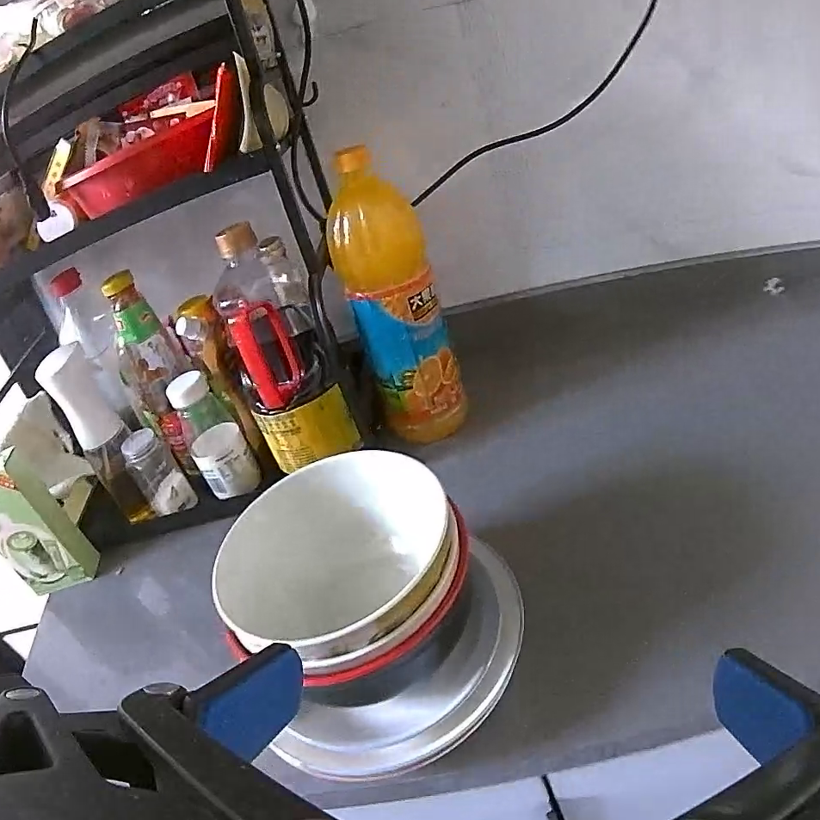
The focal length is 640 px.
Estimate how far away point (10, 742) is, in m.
0.066
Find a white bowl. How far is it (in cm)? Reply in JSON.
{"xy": [342, 547], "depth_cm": 44.5}
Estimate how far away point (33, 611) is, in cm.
101.7
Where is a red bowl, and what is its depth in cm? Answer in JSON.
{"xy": [175, 151], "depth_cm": 43.0}
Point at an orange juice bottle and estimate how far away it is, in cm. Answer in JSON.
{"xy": [375, 237], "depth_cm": 49.5}
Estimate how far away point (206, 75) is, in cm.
48.3
